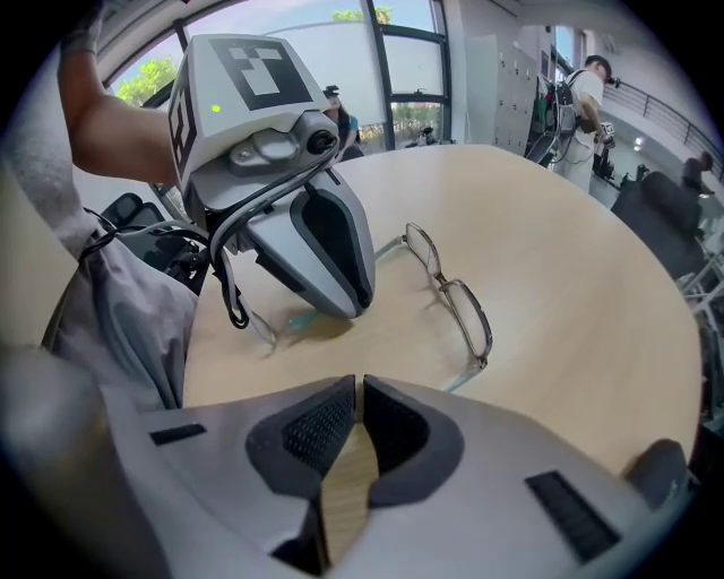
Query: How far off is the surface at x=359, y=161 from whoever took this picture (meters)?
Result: 0.399 meters
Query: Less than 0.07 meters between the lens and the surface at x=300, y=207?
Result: No
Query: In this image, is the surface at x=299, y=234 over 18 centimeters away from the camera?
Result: No
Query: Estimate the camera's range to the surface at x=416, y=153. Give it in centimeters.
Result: 40.7 centimeters
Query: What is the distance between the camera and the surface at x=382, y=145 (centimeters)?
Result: 169.4 centimeters
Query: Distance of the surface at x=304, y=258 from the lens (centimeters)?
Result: 10.9 centimeters
